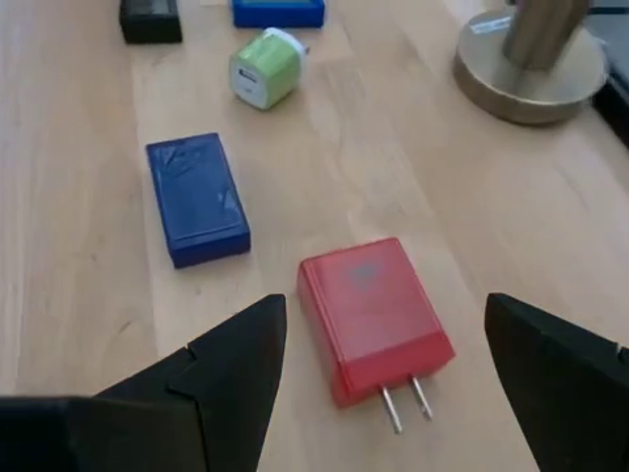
Question: Splitting the image down the middle and listing items per half, on which half's list, right or left, does the dark blue rectangle @ (201, 209) appear?
Answer: Left

Question: Would the claim 'the dark blue rectangle @ (201, 209) sits to the left of the red plug adapter @ (384, 341) from the camera's view' be a mistake?
Answer: No

